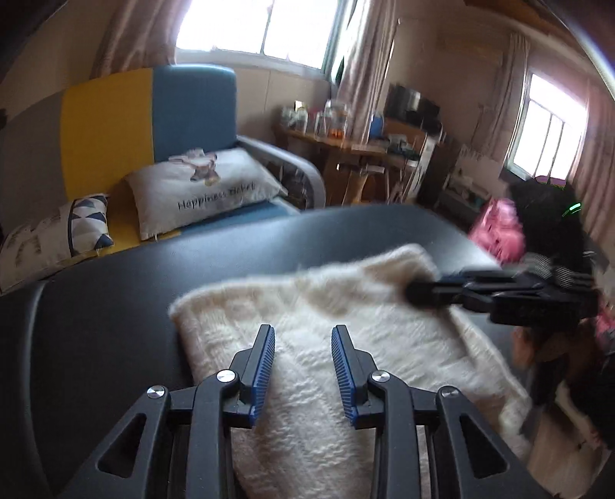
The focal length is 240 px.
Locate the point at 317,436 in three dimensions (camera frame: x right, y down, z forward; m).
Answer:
(0.007, 0.081, 0.093)

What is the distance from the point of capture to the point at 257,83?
3.397 ft

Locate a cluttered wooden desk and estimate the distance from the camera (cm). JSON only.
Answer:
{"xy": [357, 150], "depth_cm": 107.6}

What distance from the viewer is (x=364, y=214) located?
18.95 inches

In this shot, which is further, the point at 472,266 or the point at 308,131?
the point at 308,131

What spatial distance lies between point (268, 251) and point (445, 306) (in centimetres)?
23.9

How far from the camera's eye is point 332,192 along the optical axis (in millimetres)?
1279

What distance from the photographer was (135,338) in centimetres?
18.4

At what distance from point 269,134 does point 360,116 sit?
26.66 inches

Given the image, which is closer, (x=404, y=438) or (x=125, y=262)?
(x=404, y=438)

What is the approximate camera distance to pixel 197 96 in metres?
0.692

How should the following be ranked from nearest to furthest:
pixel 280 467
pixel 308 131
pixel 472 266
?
pixel 280 467 < pixel 472 266 < pixel 308 131

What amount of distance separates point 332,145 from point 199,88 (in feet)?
2.210

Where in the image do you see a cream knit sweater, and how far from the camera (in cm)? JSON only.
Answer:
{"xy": [346, 307], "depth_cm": 17.3}

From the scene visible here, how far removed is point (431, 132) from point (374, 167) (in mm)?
1425

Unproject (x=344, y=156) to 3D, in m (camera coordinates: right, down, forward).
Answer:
(0.249, -0.672, 1.291)

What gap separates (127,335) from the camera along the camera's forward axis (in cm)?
18.4

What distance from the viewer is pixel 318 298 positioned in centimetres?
17.7

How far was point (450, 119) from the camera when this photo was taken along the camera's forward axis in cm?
195.4

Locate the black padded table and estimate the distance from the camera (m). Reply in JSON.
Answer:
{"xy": [115, 307], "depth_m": 0.203}
